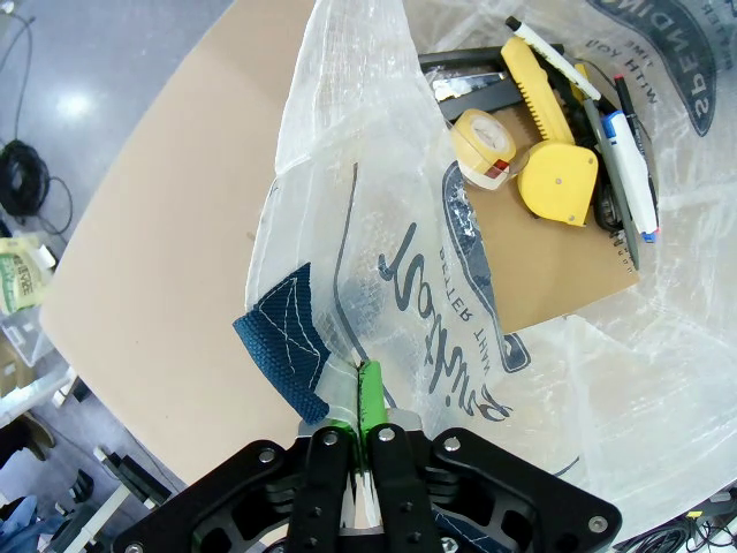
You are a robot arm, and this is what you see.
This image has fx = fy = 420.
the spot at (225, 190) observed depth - 36.4 cm
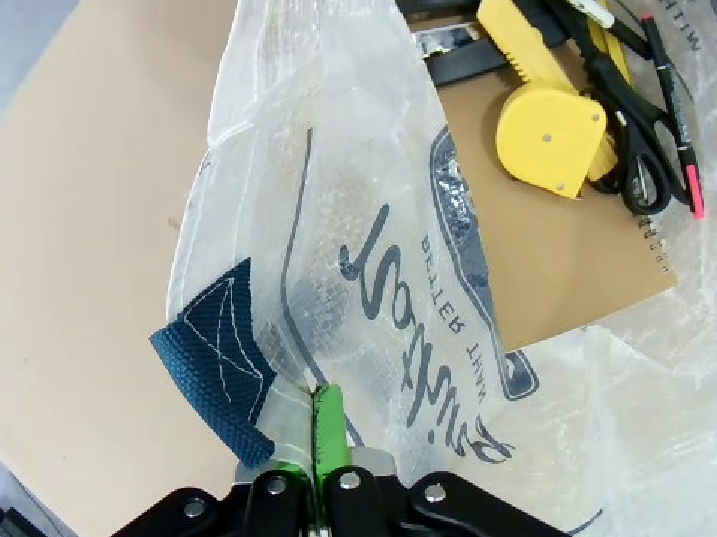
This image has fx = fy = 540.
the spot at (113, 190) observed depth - 36.3 cm
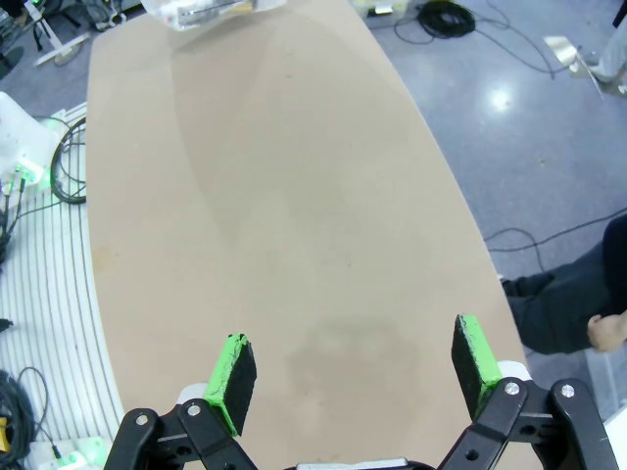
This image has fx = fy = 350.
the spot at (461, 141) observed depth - 156.2 cm
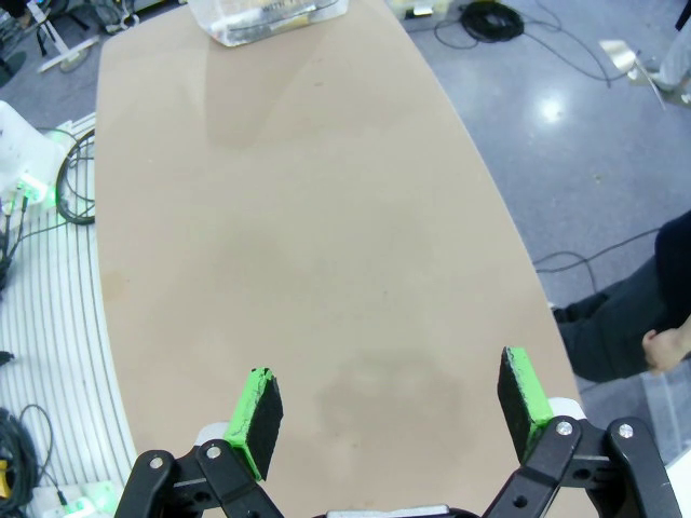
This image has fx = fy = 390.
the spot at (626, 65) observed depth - 175.0 cm
